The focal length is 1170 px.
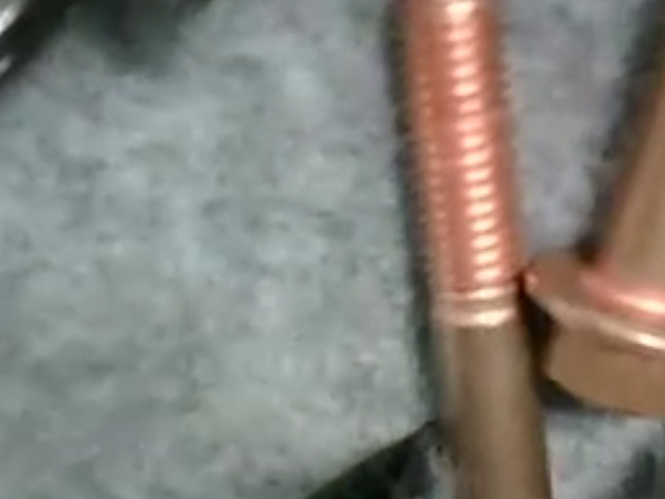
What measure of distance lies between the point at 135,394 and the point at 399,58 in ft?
0.142

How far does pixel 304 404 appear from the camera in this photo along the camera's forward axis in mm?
118

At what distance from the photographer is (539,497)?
0.109 meters

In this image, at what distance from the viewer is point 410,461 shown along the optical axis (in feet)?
0.379

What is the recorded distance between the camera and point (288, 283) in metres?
0.114

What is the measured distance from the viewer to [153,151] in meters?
0.111

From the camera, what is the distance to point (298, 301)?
11.4 cm

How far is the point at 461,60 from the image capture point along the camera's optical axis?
0.316 ft

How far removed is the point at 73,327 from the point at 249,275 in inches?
0.71

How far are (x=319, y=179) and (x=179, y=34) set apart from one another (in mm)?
17

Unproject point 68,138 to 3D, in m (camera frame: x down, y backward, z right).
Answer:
(-0.010, -0.111, -0.024)

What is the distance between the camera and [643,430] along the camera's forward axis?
11.4 cm

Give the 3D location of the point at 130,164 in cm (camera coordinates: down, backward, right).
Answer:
(-0.8, -11.1, -1.8)

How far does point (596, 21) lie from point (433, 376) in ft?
0.124

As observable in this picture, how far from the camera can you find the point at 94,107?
4.32 inches

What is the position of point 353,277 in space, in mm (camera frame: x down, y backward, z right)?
(3, -112, 2)

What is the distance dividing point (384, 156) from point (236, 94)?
1.4cm

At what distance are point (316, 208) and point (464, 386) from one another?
0.86 inches
